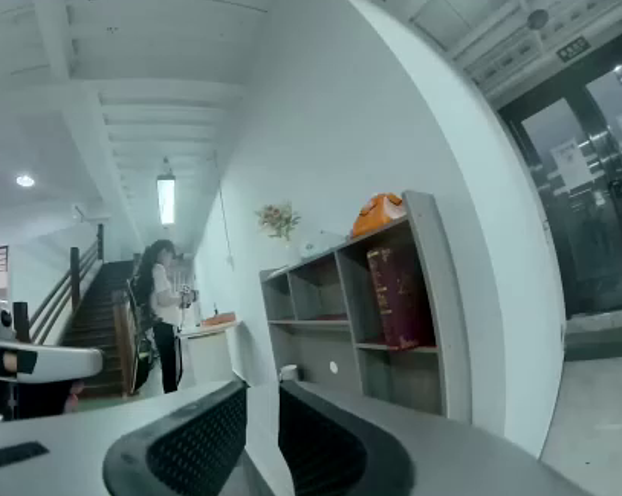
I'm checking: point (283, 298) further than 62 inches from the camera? nope
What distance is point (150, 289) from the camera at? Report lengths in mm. 1383
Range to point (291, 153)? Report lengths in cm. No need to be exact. 109
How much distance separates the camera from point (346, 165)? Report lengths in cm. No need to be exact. 81
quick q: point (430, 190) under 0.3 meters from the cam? nope
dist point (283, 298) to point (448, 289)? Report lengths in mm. 870
